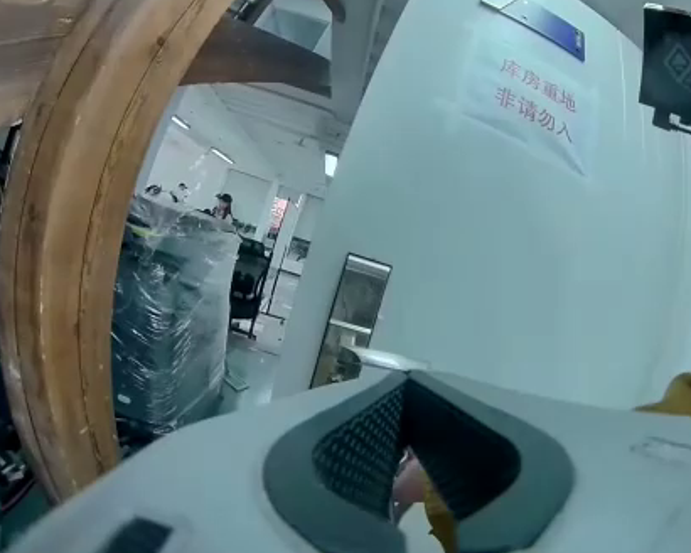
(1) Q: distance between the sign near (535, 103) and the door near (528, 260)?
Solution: 30.2 centimetres
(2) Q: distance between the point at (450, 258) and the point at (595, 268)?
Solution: 31.8 centimetres
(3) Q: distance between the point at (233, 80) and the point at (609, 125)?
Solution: 105.0 centimetres
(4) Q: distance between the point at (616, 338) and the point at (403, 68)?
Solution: 69.8 centimetres
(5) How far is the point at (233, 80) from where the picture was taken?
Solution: 67.0 centimetres
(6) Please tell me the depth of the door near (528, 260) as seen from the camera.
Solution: 35.8 centimetres
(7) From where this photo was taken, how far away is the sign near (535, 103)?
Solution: 32.2 centimetres
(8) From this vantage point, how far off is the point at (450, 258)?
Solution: 36.7 centimetres
